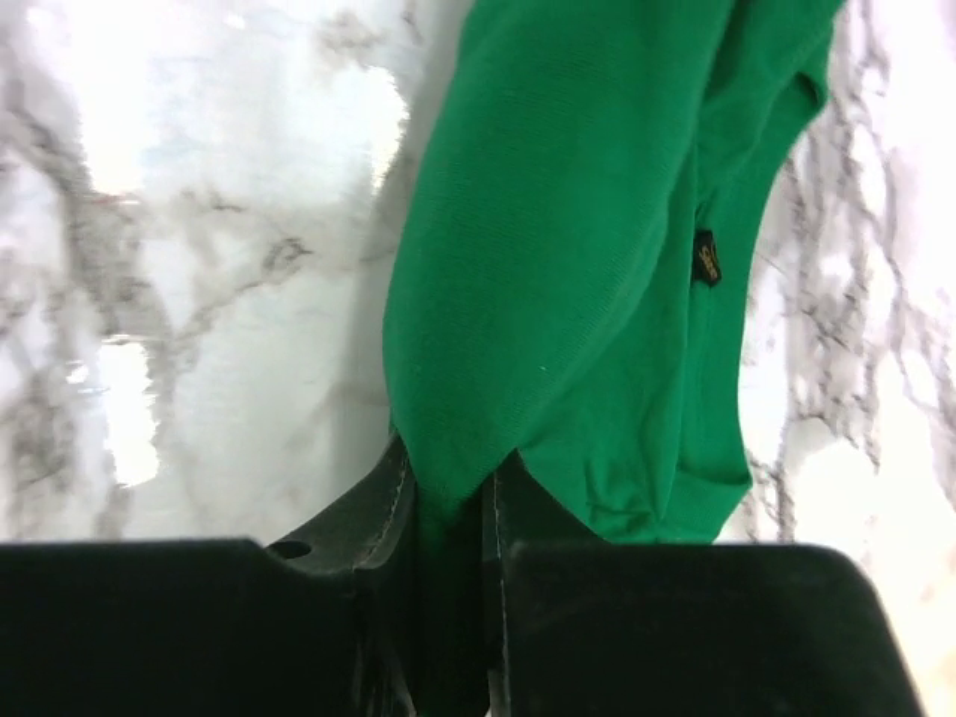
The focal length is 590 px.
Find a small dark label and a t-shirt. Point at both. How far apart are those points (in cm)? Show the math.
Small dark label: at (707, 260), depth ≈ 18.6 cm
T-shirt: at (568, 224), depth ≈ 10.8 cm
Difference across the image ≈ 5.6 cm
Depth difference = 18.6 - 10.8 = 7.8 cm
Straight-line distance = √(difference across the image² + depth difference²) = √(5.6² + 7.8²) = 9.6 cm
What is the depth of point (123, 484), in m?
0.156
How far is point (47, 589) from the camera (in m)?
0.032
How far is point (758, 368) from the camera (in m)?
0.214
